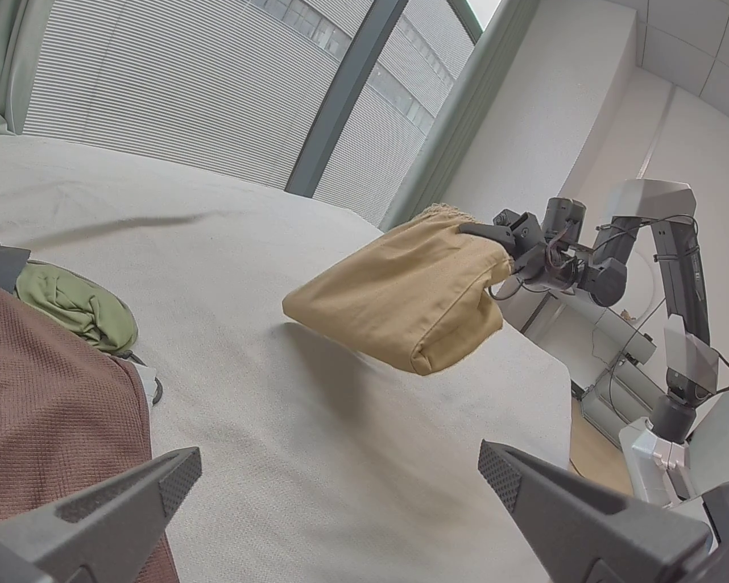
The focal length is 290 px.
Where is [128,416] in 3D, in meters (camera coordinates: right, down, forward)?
(-0.169, 0.091, 0.162)

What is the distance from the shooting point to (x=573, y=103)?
1690 mm

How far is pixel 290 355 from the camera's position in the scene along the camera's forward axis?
1.190 feet

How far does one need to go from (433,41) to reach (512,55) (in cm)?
89.0

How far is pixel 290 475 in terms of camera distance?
223 mm

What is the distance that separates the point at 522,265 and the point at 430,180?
6.116ft

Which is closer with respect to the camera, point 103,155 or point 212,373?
point 212,373

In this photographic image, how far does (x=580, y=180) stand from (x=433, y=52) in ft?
4.977

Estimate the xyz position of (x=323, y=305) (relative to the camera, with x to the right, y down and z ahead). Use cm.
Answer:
(-4.3, 1.5, 31.4)

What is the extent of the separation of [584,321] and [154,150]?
3.154 meters

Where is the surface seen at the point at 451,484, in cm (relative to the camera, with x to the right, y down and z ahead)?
(10.6, 22.1, 29.8)

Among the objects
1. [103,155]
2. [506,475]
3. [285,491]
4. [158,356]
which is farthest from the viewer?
[103,155]

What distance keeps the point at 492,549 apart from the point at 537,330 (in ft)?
8.460

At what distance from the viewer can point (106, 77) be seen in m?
0.652

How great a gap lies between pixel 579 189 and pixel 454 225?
2636mm

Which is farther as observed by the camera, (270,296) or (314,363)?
(270,296)

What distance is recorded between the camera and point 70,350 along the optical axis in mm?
160

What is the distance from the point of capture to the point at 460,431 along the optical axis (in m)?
0.396

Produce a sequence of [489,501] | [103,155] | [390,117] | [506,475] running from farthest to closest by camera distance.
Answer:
[390,117] > [103,155] > [489,501] > [506,475]

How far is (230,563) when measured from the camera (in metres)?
0.137

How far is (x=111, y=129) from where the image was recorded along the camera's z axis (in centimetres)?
76.8

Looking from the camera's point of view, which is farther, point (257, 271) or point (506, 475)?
point (257, 271)

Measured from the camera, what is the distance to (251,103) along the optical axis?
1135mm
